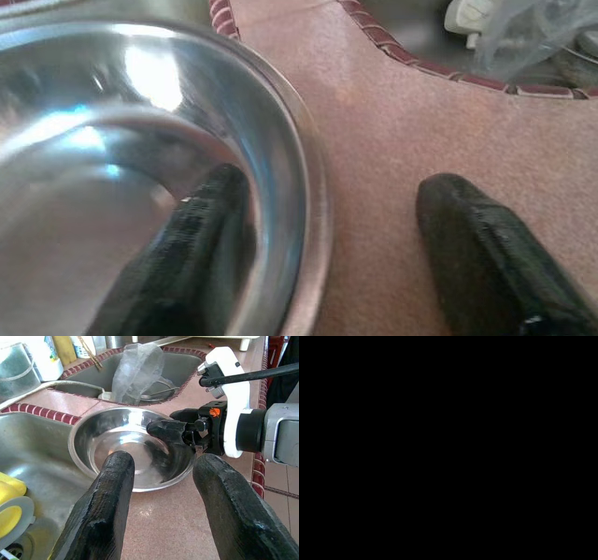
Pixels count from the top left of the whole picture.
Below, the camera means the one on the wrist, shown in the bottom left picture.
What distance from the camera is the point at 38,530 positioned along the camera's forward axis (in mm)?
349

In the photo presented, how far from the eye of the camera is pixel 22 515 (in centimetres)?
34.0

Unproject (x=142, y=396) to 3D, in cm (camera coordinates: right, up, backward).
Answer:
(-2.9, 18.2, -65.4)

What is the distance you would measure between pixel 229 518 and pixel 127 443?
230 millimetres

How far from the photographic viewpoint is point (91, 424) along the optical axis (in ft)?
0.850

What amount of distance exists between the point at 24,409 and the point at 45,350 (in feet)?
0.503

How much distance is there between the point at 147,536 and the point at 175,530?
0.026 m

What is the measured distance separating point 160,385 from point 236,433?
1.742 ft

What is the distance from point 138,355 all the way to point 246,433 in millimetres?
558

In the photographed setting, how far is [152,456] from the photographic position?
0.255m

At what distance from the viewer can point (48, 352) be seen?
0.429 meters

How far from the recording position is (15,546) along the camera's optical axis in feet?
1.083

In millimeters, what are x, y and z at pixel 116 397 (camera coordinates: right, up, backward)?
(-111, 167, -606)

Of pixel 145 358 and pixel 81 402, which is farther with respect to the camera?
pixel 145 358

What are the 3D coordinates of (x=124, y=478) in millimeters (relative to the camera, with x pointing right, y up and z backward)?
(-11, -12, -78)

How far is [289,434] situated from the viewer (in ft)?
0.544

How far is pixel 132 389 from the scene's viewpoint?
606mm

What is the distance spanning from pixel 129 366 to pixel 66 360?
0.198 metres

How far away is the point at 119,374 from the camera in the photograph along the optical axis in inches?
24.73

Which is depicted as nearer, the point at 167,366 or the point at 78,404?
the point at 78,404

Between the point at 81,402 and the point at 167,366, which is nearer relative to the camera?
the point at 81,402

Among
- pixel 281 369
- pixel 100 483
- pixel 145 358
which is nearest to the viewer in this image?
pixel 100 483

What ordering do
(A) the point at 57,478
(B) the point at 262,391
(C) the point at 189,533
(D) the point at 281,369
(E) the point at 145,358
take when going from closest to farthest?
(D) the point at 281,369
(C) the point at 189,533
(B) the point at 262,391
(A) the point at 57,478
(E) the point at 145,358
